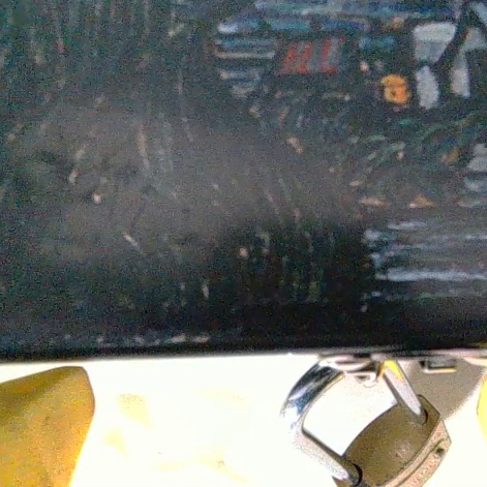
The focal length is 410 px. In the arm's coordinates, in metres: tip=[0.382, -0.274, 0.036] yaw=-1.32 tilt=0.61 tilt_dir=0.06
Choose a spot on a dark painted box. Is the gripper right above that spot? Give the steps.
Dark painted box: pixel (268, 166)
Going straight down, the gripper lands at: (280, 368)
Offset right in the image ≈ -0.010 m
Offset up in the image ≈ 0.034 m
Image right, in the arm's axes = (cos(yaw), sin(yaw)) = (cos(-1.32), sin(-1.32)) = (0.248, -0.969)
Image up, in the arm's axes = (-sin(yaw), cos(yaw)) = (0.969, 0.248)
Move = offset right · image right + offset up · image up = -0.010 · (0.248, -0.969) + 0.034 · (0.969, 0.248) = (0.030, 0.018) m
Goal = tip + move = (0.382, -0.274) + (0.030, 0.018) = (0.412, -0.256) m
Distance to move = √(0.030² + 0.018²) = 0.035 m
Lined up (within 0.02 m)? 0.035 ≥ 0.02, so no
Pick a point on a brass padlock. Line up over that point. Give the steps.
Brass padlock: pixel (394, 446)
Going straight down, the gripper lands at: (280, 368)
Offset right in the image ≈ 0.023 m
Offset up in the image ≈ -0.013 m
Image right, in the arm's axes = (cos(yaw), sin(yaw)) = (cos(-1.32), sin(-1.32)) = (0.248, -0.969)
Image up, in the arm's axes = (-sin(yaw), cos(yaw)) = (0.969, 0.248)
Move = offset right · image right + offset up · image up = 0.023 · (0.248, -0.969) + (-0.013) · (0.969, 0.248) = (-0.007, -0.026) m
Goal = tip + move = (0.382, -0.274) + (-0.007, -0.026) = (0.375, -0.300) m
Distance to move = √((-0.007)² + (-0.026)²) = 0.027 m
Lined up before the move (within 0.02 m)? 0.027 ≥ 0.02, so no
